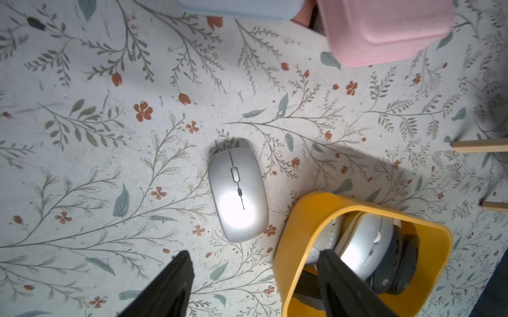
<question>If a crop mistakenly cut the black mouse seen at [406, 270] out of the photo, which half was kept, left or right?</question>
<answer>left</answer>
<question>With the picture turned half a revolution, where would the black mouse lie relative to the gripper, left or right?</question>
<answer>left</answer>
